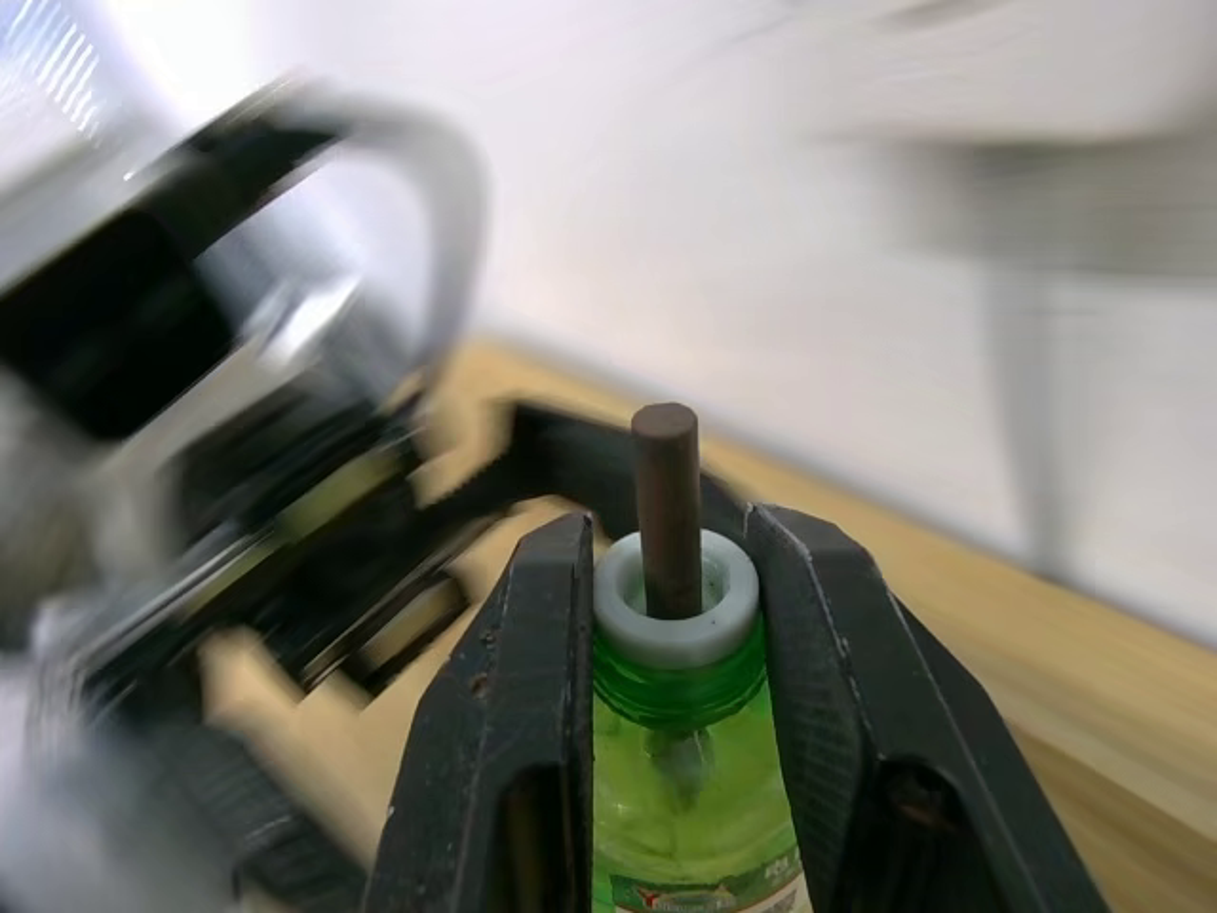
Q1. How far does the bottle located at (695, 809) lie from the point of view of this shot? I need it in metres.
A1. 0.09 metres.

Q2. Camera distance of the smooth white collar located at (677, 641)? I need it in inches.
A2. 3 inches.

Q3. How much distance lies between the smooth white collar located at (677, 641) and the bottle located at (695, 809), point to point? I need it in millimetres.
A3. 26 millimetres.

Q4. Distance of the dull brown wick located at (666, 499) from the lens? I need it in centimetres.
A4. 8 centimetres.

